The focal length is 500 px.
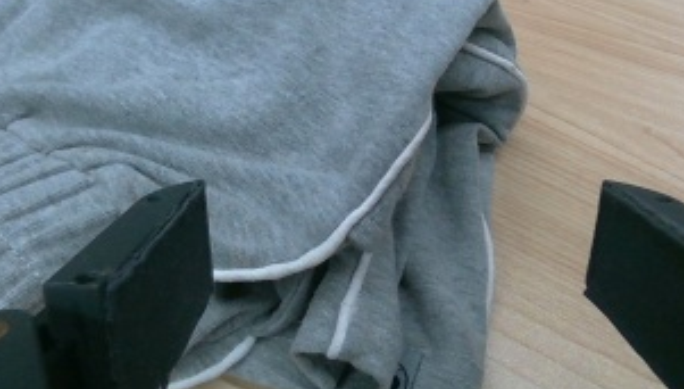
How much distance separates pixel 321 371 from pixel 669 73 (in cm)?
19.8

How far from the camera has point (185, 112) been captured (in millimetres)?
144

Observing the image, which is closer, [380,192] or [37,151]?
[380,192]

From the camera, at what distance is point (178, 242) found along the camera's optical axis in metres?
0.080

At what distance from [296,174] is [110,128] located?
58 millimetres

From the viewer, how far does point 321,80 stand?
0.467ft

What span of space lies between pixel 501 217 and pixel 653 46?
0.410ft

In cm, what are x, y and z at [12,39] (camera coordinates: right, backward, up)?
(-12.4, -18.6, 5.8)

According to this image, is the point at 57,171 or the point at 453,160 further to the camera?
the point at 453,160

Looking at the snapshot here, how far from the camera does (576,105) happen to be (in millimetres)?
203

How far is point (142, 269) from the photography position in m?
0.069

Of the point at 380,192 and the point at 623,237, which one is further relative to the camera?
the point at 380,192

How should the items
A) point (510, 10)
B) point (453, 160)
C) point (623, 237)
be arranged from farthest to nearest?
1. point (510, 10)
2. point (453, 160)
3. point (623, 237)

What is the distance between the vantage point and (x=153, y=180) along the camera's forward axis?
132mm

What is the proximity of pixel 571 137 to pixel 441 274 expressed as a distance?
0.088 meters

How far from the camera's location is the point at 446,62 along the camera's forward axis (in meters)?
0.130

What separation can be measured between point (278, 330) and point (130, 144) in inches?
2.63

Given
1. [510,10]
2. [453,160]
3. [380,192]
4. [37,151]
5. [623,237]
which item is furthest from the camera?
[510,10]

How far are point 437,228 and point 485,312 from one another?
3.1 cm

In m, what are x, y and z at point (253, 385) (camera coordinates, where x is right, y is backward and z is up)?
(-0.026, -0.147, -0.056)

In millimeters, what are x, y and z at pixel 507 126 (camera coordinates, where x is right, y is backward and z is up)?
(62, -182, 26)

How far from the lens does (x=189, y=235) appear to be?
8.4cm

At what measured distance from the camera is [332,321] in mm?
125
